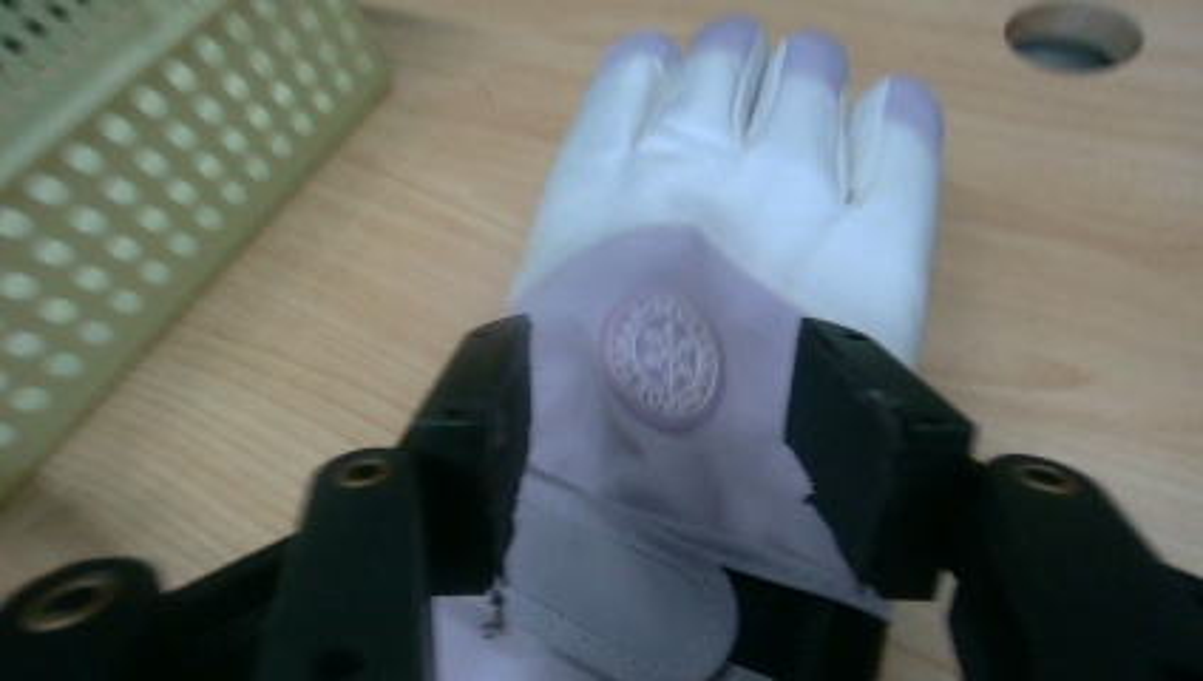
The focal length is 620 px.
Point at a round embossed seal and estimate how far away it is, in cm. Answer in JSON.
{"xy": [662, 341], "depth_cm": 11.4}
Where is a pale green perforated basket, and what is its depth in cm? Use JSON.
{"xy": [183, 103], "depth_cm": 22.8}
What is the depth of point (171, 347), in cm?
25.0
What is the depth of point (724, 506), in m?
0.10
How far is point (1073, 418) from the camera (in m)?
0.18
